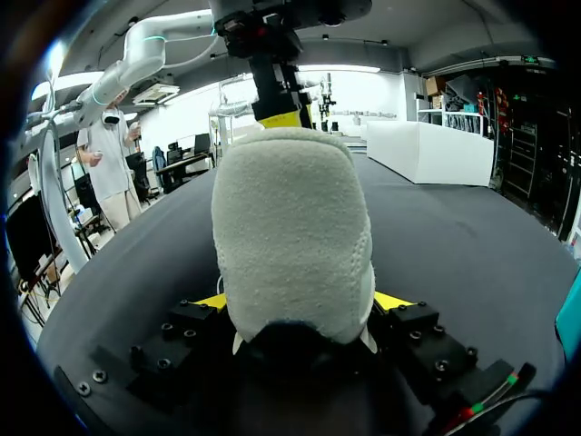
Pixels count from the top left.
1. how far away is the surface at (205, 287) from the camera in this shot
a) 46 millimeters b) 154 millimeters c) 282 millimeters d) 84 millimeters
b)
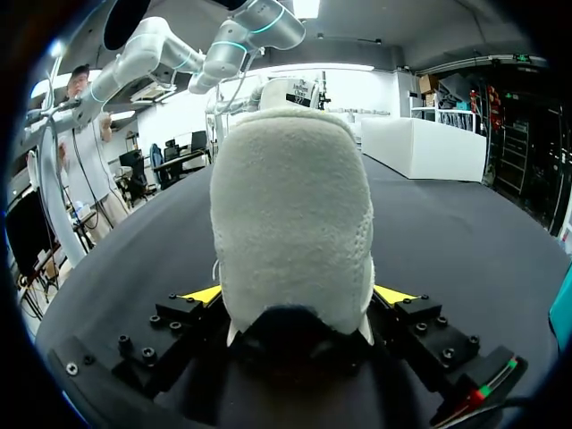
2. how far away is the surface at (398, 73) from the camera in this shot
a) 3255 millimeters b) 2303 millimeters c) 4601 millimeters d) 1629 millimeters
a)
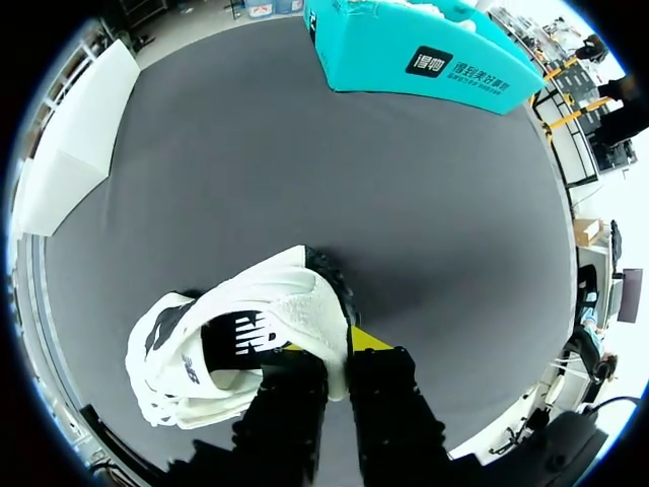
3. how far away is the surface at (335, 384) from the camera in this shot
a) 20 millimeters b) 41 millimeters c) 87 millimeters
c)
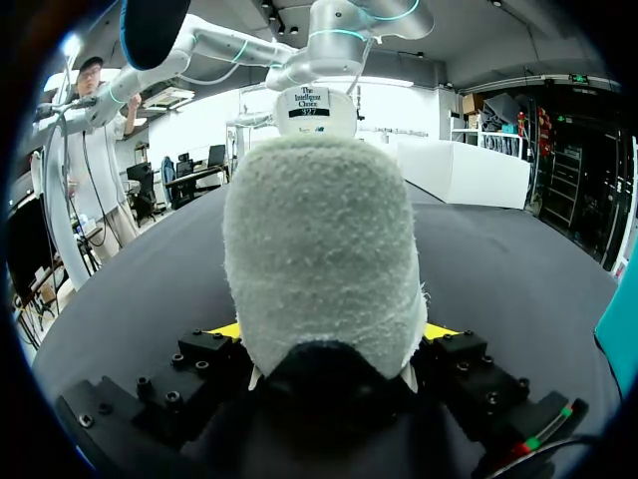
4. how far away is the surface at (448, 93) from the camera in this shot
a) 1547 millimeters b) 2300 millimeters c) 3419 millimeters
c)
